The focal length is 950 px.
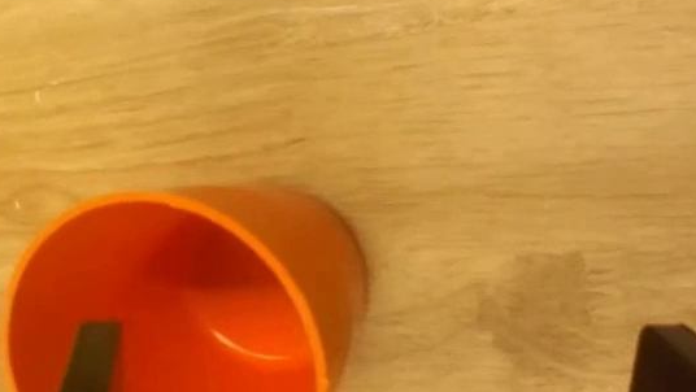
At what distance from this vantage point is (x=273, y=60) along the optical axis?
269 millimetres

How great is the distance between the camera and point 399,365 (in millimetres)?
274

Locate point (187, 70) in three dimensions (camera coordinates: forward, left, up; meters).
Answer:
(0.275, 0.047, 0.036)

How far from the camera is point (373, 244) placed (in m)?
0.270

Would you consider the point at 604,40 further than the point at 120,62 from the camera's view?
No

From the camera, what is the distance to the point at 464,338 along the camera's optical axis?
0.880 feet

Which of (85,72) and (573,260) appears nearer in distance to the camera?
(573,260)

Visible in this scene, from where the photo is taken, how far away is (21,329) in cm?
21.0

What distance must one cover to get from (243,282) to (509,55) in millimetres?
97

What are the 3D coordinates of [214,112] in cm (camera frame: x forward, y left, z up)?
(27.5, 3.9, 2.4)

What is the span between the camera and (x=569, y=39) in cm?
25.0

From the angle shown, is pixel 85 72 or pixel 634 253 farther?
pixel 85 72

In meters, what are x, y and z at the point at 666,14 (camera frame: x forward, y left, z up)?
(0.245, -0.074, 0.043)

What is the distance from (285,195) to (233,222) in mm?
70

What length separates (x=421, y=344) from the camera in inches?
10.70

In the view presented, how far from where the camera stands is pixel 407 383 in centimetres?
27.5

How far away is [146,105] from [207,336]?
7.2 cm

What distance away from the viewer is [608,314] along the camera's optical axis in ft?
0.848

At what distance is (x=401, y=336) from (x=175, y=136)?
0.088m

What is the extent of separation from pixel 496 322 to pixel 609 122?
5.9 centimetres
